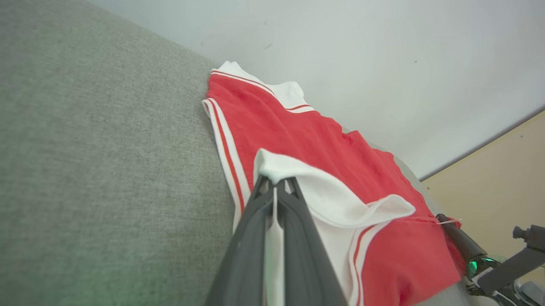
Query: Which is closer to the camera if you compare the spot at <58, 91> and the spot at <173, 83>?
Result: spot at <58, 91>
Query: the camera and the spot at <139, 136> less than 5 cm apart? (Y/N)
Result: N
Query: What's the camera's distance to the spot at <199, 222> (centimetres)? Digits only.
Result: 9.5
Query: depth from camera for the spot at <105, 140>
Give it in centimetres. Digits only.
Result: 8.9
